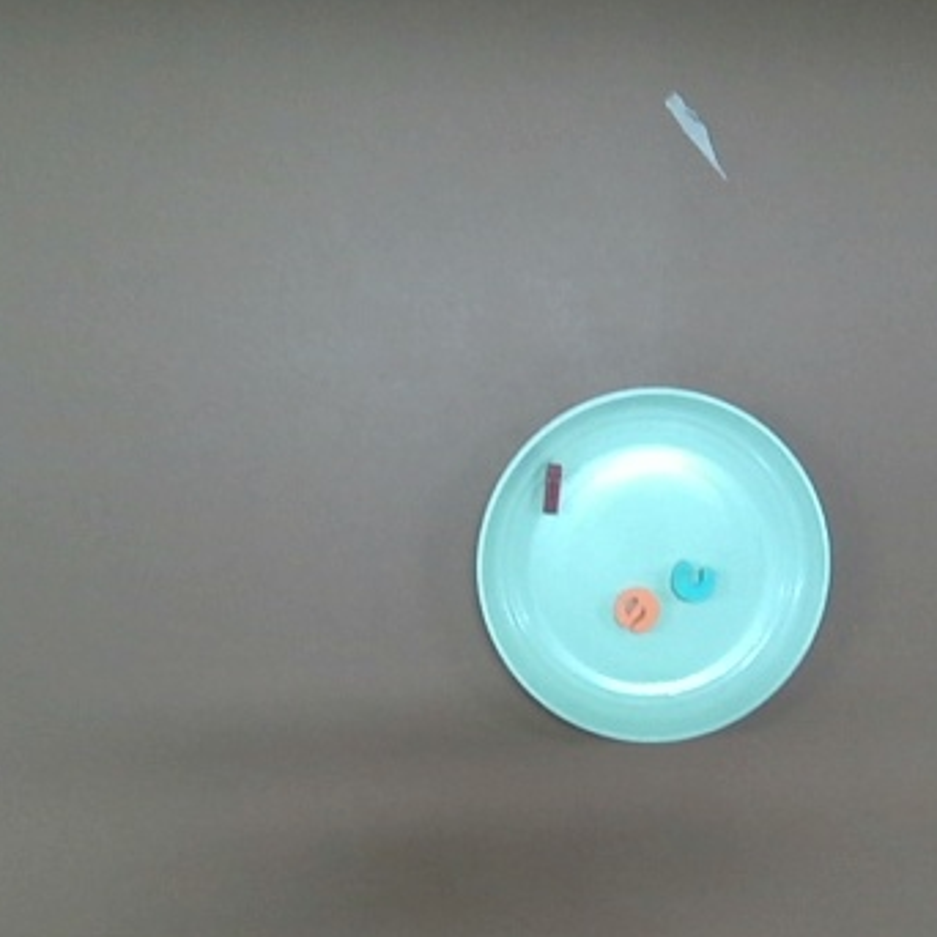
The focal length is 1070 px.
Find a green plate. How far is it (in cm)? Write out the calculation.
Pixel: (675, 478)
Edges: (653, 390), (653, 741)
Apparent size = 741 - 390 = 351 px
Actual size ≈ 19.8 cm
Distance = focal length * actual size / apparent size = 1070 * 19.8 / 351 = 60.4 cm
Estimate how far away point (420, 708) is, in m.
0.618
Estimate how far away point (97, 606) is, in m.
0.601
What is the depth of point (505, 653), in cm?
59.5
